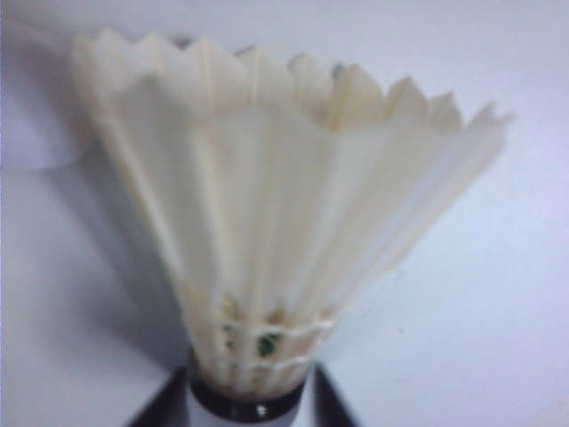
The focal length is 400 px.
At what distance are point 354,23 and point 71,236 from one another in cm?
8.0

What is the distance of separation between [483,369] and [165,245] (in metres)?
0.094

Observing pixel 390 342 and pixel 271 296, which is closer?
pixel 271 296

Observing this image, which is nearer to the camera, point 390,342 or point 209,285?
point 209,285

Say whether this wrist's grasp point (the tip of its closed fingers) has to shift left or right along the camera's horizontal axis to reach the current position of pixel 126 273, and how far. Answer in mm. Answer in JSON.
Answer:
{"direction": "left", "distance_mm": 30}

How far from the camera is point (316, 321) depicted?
0.090 metres

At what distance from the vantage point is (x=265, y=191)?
0.084 m

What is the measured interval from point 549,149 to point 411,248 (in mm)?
43

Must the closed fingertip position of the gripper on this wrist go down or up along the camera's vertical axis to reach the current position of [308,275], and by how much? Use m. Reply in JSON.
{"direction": "up", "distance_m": 0.025}

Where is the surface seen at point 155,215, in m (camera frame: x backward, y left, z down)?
(-0.085, 0.029, 0.000)

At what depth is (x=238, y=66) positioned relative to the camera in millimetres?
87

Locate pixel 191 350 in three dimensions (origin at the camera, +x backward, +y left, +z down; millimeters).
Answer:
(-96, 24, 32)

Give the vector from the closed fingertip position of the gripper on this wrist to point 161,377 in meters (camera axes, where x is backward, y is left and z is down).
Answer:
(-0.008, 0.024, 0.004)

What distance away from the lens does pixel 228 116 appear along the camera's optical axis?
0.081 metres

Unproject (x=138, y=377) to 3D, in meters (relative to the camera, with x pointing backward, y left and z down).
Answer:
(-0.103, 0.039, 0.041)

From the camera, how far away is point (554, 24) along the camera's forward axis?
0.096m

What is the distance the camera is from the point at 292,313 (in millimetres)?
88

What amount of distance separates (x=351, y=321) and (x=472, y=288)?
3.4 centimetres

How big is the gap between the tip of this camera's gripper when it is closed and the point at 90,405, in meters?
0.044

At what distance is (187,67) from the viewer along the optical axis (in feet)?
0.268

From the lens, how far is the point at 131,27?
85mm

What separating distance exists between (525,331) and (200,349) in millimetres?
89

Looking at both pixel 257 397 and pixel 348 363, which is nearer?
pixel 257 397

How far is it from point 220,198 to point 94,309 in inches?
1.73

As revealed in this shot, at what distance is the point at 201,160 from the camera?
8.1 cm
